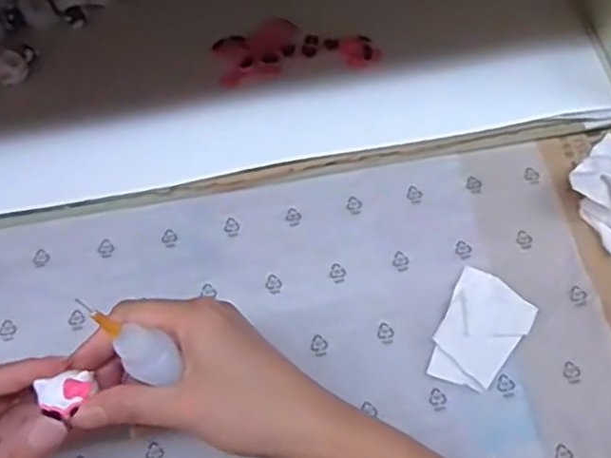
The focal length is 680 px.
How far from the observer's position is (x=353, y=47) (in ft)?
1.490

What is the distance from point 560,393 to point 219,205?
22.8 centimetres

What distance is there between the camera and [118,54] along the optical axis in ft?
1.580

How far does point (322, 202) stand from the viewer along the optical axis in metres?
0.430

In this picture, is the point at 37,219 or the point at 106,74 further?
the point at 106,74

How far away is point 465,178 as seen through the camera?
1.436 feet

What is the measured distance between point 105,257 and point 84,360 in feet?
0.374

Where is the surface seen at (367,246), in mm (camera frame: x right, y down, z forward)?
(38, 11, 420)

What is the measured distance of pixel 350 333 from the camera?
15.58 inches

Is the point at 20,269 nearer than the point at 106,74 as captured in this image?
Yes

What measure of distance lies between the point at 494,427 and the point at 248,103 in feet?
0.826

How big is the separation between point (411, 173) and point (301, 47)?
11.3cm

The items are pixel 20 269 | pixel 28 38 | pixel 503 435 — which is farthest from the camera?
pixel 28 38

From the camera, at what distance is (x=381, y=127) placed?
0.454 m

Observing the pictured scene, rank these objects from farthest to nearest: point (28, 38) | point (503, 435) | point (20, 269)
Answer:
1. point (28, 38)
2. point (20, 269)
3. point (503, 435)

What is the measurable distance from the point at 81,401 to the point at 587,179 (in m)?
0.305

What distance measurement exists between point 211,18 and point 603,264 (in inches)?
12.36

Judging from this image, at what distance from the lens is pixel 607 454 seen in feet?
1.191

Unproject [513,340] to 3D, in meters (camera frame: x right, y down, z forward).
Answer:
(0.118, 0.063, 0.387)

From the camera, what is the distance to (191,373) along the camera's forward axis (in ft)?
0.986

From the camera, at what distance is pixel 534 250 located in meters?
0.418

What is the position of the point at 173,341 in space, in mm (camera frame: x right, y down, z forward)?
(-58, 50, 302)

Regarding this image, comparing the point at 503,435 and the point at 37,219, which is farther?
the point at 37,219
